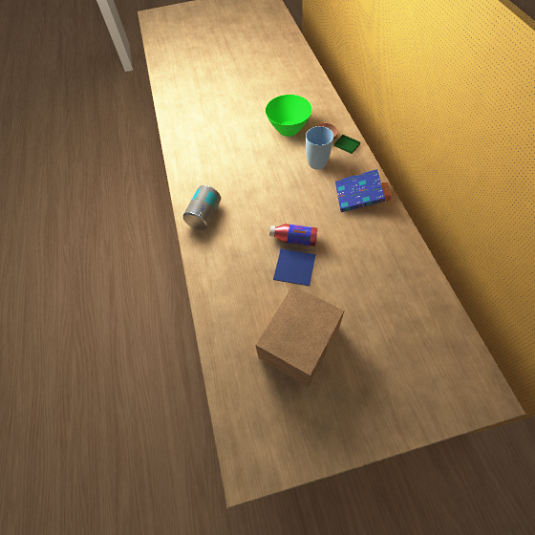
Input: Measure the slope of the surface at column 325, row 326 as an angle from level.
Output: Around 0 degrees.
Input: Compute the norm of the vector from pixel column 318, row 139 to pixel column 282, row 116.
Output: Around 20.5 cm.
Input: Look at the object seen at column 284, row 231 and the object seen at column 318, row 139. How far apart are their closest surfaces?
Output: Around 23.5 cm.
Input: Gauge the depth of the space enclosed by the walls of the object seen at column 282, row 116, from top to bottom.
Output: Around 7.5 cm.
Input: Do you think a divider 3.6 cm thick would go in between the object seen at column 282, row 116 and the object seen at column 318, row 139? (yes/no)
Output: Yes.
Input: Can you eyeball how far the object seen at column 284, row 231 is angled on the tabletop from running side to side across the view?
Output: Around 11 degrees.
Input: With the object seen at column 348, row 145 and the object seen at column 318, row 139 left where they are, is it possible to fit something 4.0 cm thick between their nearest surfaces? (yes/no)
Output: Yes.
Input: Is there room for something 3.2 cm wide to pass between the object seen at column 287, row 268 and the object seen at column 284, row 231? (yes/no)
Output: No.
